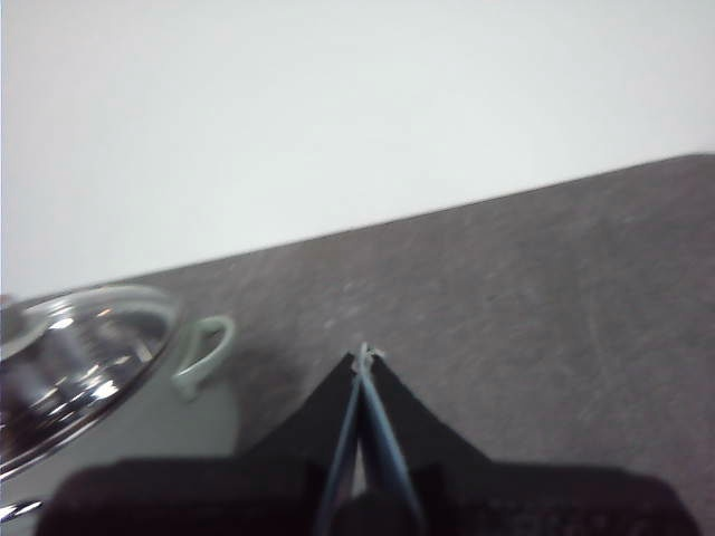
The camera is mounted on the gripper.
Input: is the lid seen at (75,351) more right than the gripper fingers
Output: no
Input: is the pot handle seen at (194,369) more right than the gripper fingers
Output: no
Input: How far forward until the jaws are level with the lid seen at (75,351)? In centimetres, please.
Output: I'd say 27.6 centimetres.
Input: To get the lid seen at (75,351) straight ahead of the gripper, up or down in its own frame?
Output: It's down in the gripper's frame.
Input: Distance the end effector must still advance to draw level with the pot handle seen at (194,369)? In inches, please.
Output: 7.3 inches forward.
